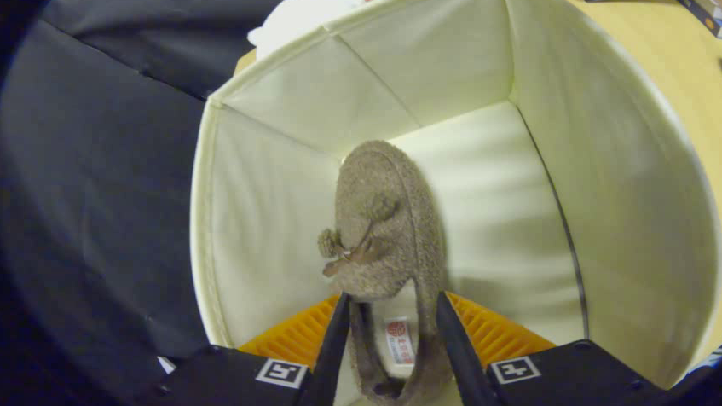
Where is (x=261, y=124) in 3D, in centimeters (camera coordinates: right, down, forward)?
(-7.4, -6.3, 18.3)

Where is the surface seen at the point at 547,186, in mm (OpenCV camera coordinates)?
(128, -10, 159)

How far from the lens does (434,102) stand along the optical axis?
0.186 meters

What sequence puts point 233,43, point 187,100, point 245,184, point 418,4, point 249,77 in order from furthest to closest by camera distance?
point 187,100
point 233,43
point 245,184
point 249,77
point 418,4

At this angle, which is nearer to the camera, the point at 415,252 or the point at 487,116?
the point at 415,252

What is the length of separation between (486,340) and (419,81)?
172 millimetres

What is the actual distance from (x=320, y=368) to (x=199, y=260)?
0.078 metres

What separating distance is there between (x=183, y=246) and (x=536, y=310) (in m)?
0.809

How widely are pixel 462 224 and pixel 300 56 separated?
0.536 ft

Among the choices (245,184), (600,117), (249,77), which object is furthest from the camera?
(245,184)

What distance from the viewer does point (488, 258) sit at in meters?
0.170

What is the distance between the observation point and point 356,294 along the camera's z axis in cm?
15.5

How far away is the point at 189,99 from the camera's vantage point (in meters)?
0.630

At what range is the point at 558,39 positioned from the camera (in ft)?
0.229

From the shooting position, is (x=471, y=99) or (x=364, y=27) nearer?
(x=364, y=27)

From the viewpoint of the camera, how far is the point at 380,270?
15.2 centimetres

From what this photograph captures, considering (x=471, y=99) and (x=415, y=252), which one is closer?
(x=415, y=252)

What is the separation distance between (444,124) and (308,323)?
0.195m

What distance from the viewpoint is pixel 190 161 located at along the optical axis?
26.43 inches

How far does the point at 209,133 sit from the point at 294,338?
0.133m

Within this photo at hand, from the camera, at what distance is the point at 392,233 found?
15.7 cm

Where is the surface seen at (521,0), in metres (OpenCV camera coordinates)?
(0.072, -0.108, 0.076)

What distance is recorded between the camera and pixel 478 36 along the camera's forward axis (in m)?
0.118
